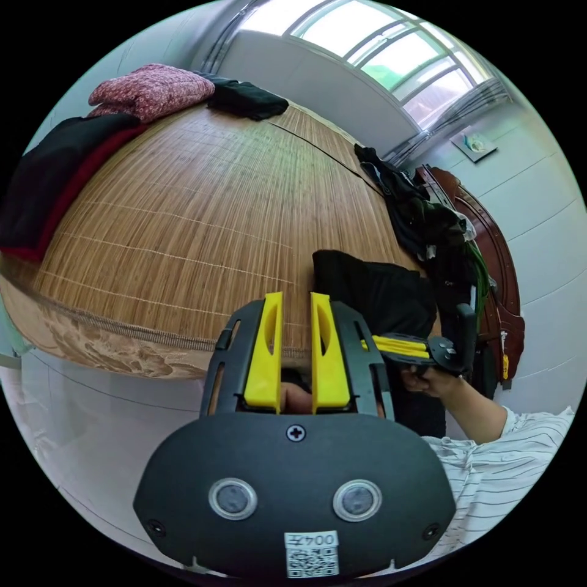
Operator: What's the range from the camera to the point at (364, 210) in centimeters? Number only.
Robot: 97.1
Operator: Please compute the straight-line distance between the point at (275, 273) and the point at (364, 210). I need it in centimeters. Number only.
Robot: 84.8
Operator: Check: the point at (275, 273) nearer than 110cm to camera?
Robot: yes
Operator: Not the pixel distance, the real one: how far is the point at (197, 285) from the point at (177, 165) in centimeters? Number only.
Robot: 49.9
Operator: Is the point at (291, 345) at less than 110cm from the camera?
Robot: yes
Operator: How far away from the viewer does the point at (177, 165) sit in centimeters? Number only.
Robot: 41.7
Operator: Estimate the camera's range to the point at (386, 277). I need it in centimeters. Number only.
Robot: 69.0
Operator: Is the distance from the camera to the point at (433, 222) greater than the distance to the point at (197, 285)?
Robot: yes
